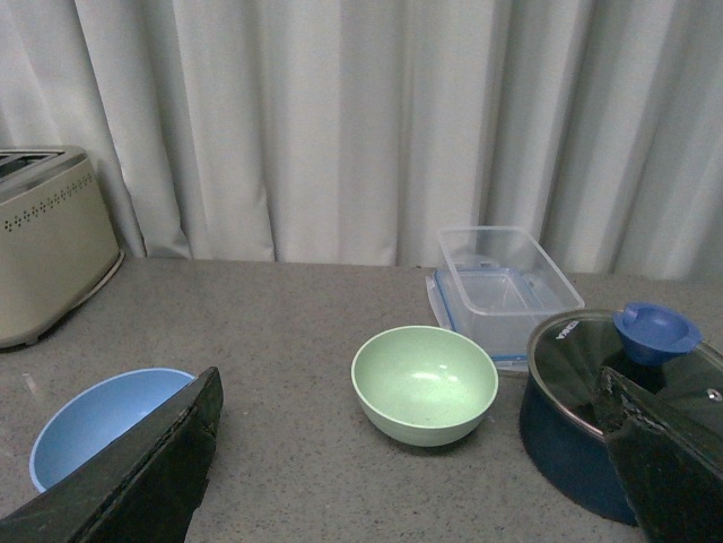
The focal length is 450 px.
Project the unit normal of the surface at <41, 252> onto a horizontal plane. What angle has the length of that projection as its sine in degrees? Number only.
87
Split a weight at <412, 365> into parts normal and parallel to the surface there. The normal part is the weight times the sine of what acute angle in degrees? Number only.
30
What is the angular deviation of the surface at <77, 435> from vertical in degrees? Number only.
33
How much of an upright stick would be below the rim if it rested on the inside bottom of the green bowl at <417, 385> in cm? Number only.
5.3
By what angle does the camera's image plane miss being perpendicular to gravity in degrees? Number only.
61
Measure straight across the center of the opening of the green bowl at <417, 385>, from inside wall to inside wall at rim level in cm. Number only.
12.6
